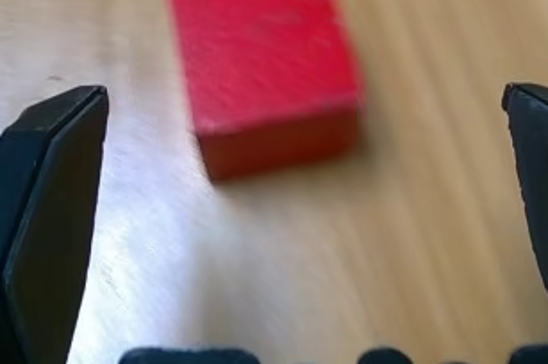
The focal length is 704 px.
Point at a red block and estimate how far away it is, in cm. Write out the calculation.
Location: (265, 65)
Opposite edges: (183, 87), (355, 52)
Size in pixels = √((355 - 183)² + (87 - 52)²) = 176 px
Actual size ≈ 4.0 cm
Distance from the camera = focal length · actual size / size in pixels = 704 · 4.0 / 176 = 16.0 cm
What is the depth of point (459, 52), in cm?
20.2
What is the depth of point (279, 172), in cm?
18.8
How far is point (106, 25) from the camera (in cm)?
21.0
